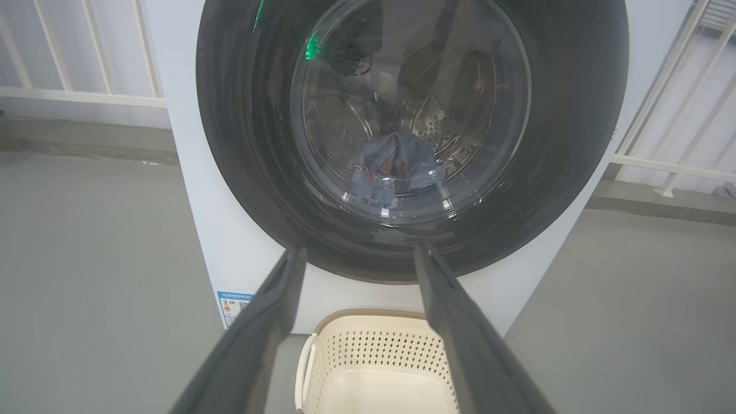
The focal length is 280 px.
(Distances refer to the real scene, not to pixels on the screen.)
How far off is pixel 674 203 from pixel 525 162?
1595mm

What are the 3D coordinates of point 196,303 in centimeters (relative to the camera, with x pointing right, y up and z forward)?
(-40.7, -20.0, 65.6)

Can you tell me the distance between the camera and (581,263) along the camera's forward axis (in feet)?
3.229

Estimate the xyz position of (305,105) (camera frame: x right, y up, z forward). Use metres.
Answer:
(-0.084, 0.150, 0.371)

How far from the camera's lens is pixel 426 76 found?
36.7 cm

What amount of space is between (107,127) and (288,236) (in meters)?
1.297

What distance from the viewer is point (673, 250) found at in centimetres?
112.5

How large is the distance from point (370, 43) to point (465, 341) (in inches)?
14.31

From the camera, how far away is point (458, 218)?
445mm

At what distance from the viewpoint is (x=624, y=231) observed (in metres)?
1.220

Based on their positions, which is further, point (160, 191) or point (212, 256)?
point (160, 191)

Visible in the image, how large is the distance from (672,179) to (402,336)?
174.0 centimetres

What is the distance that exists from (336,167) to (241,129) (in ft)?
0.458

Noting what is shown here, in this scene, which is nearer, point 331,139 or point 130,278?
point 331,139

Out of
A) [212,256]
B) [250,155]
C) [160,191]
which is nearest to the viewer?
[250,155]

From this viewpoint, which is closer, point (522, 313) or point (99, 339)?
point (99, 339)

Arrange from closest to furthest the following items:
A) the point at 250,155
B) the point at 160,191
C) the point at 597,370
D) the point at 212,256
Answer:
the point at 250,155 → the point at 212,256 → the point at 597,370 → the point at 160,191

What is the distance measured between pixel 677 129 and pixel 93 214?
240.1cm

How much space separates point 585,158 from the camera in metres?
0.360

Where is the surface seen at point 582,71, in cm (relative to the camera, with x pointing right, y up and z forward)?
(24.5, 17.0, 31.4)

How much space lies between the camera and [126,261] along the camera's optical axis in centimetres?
73.1

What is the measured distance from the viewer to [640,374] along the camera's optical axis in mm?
630

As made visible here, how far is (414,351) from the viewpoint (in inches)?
22.48
